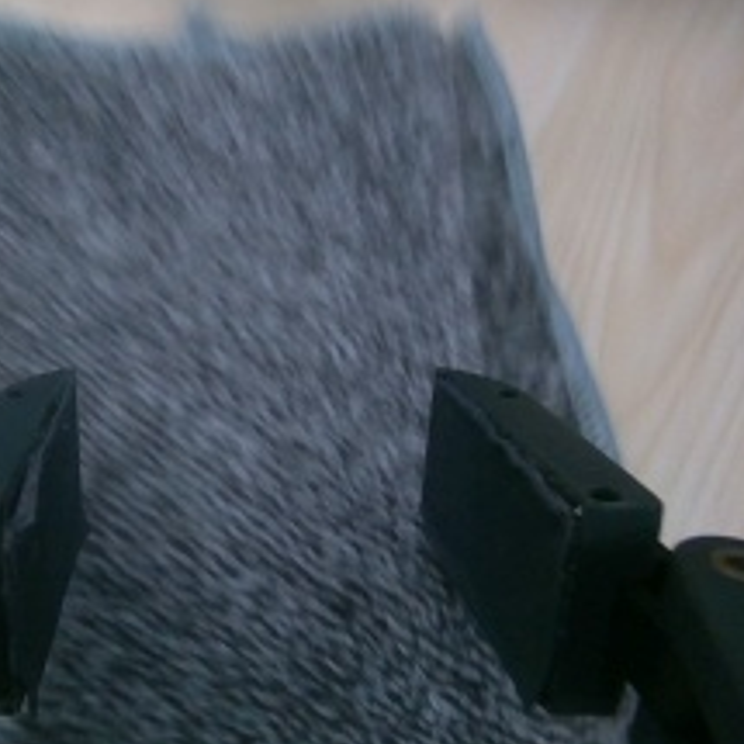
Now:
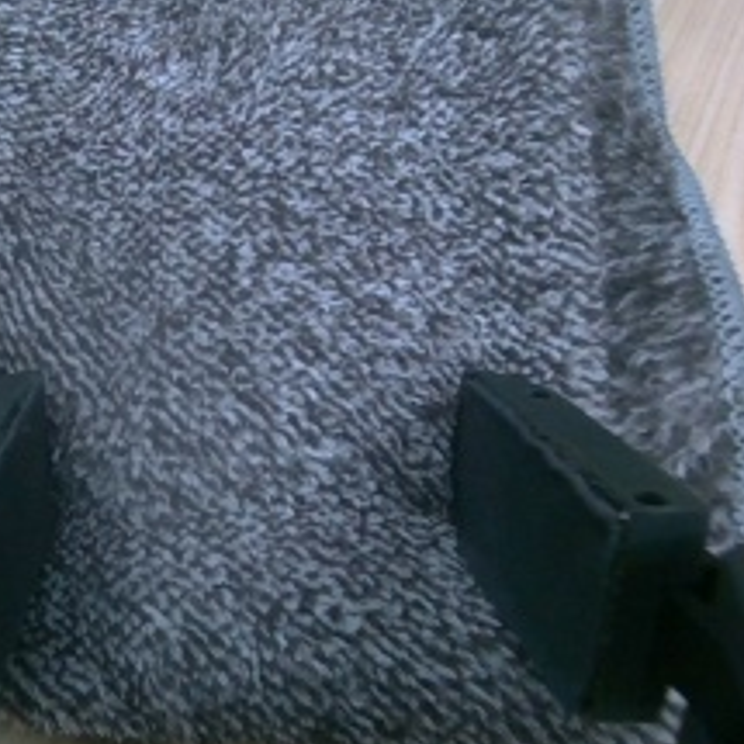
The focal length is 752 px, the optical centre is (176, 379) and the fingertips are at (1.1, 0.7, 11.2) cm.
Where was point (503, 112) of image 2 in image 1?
[395, 259]
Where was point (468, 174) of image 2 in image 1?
[369, 313]
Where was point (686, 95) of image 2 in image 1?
[555, 235]
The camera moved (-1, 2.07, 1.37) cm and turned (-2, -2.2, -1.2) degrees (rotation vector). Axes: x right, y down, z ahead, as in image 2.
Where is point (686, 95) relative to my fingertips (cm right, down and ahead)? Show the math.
Same point in image 1: (555, 235)
Lens distortion: small
Corrected for the turn = (555, 235) rotated by (2, 2.2, 1.2) degrees = (598, 213)
Parallax in y = 213 - 95 = 118 px
Pixels from centre = 213 - 379 = -166 px
Depth = (focal length * move down - pixels from centre * move ahead) / parallax = (752 * 2.07 - (-166) * 1.37) / 118 = (1556.64 - (-227.42)) / 118 = 1784.06 / 118 = 15.1 cm
Right of the camera = (x - centre x) * depth / focal length = (686 - 176) * 15.1 / 752 = 10.2 cm
Down from the camera = (y - centre y) * depth / focal length = (95 - 379) * 15.1 / 752 = -5.7 cm
Offset = (right, down, depth) - fingertips = (10.2, -5.7, 15.1) - (1.1, 0.7, 11.2) = (9.1, -6.4, 3.9) cm
Would closing now pinch that exact spot? no
